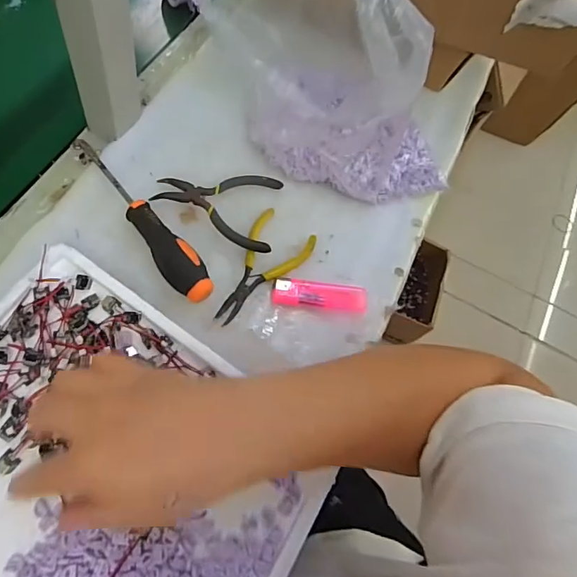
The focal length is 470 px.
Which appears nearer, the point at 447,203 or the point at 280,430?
the point at 280,430

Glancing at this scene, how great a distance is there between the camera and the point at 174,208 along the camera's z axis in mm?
415

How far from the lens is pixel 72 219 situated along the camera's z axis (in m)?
0.395

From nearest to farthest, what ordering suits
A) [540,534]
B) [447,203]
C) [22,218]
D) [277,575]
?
[540,534]
[277,575]
[22,218]
[447,203]

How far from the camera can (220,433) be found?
0.290 m

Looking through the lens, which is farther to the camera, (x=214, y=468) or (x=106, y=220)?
(x=106, y=220)

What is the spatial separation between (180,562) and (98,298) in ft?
0.605

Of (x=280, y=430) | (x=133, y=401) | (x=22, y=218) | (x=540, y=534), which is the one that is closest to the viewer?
(x=540, y=534)

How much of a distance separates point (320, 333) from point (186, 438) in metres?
0.161

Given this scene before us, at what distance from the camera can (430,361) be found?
329mm

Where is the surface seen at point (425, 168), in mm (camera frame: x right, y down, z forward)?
(131, -120, 468)

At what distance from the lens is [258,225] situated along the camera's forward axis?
0.423 metres

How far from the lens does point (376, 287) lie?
1.413 ft

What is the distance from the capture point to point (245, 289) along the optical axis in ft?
1.323

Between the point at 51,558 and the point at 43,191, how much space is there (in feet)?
0.928

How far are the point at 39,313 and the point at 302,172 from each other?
0.265 m

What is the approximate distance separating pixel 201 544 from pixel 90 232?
0.249 metres

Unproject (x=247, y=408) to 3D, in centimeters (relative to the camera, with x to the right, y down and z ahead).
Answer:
(-2.7, 6.9, 29.7)

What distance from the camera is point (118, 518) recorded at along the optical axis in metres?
0.262

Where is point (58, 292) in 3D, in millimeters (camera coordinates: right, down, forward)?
(-183, 3, 355)

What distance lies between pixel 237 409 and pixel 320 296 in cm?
14.7

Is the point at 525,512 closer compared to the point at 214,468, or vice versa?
the point at 525,512

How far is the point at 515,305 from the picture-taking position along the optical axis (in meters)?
1.327
